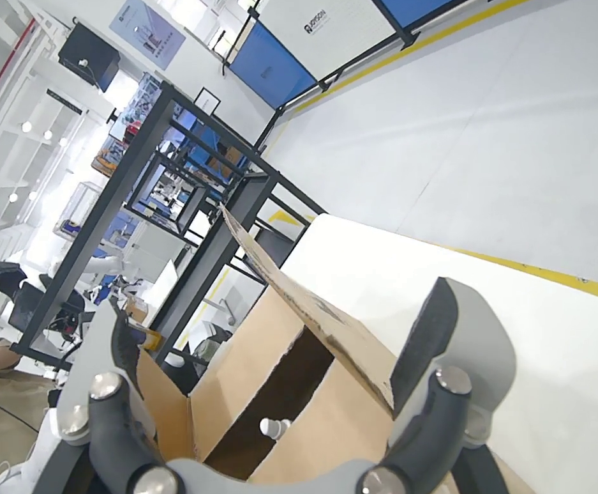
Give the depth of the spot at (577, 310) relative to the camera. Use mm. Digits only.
261
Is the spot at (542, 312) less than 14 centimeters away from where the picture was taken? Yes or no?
no
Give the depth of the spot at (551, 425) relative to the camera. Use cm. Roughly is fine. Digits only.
23
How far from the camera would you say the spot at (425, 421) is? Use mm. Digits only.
61
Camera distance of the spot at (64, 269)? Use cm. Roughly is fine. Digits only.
71
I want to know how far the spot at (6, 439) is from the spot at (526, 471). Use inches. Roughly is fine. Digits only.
41
